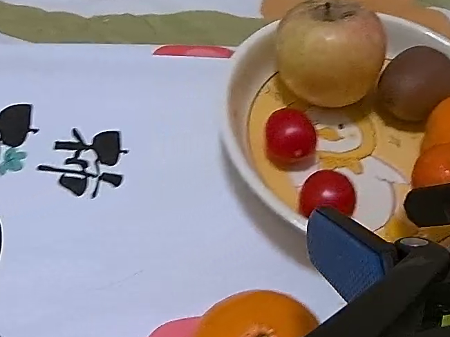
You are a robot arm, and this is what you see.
For a two-finger grasp, how wide is the red tomato at column 289, row 134?
(a) 1.1 inches (b) 0.6 inches
=> a
Report the depth value at the bowl.
(a) 11.9 inches (b) 26.0 inches (c) 5.4 inches (d) 57.1 inches
=> a
Estimate the distance from the camera to the red tomato at column 289, row 134.
(a) 5.4 inches (b) 11.1 inches
=> b
